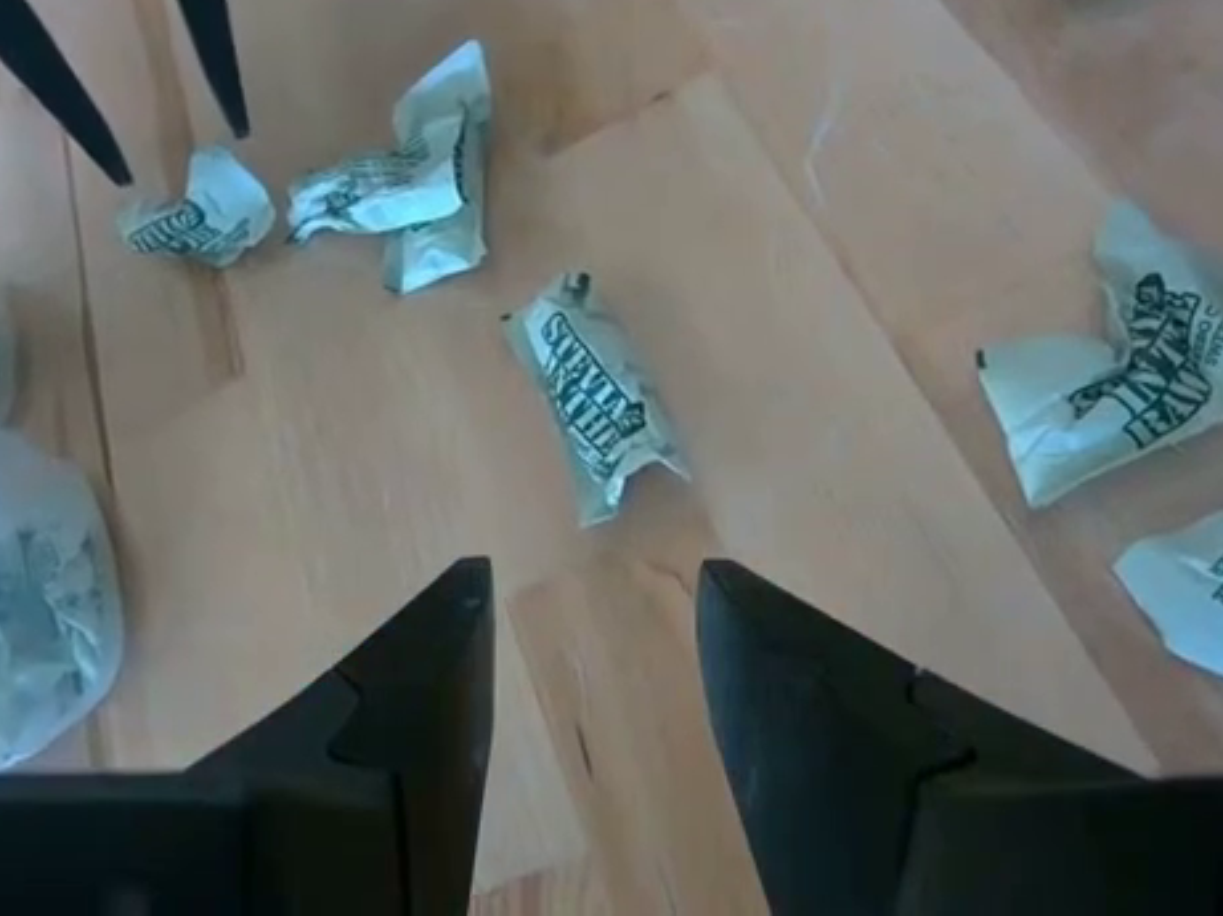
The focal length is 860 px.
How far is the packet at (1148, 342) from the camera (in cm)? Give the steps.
Real span: about 4.7 cm
Edges: (1019, 480), (1219, 267)
Apparent span = sqrt((1219 - 1019)^2 + (480 - 267)^2) = 292 px
Depth = focal length * real span / apparent span = 860 * 4.7 / 292 = 13.8 cm
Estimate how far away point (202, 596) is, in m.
0.19
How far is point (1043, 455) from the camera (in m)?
0.14
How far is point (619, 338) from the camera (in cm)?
17.1
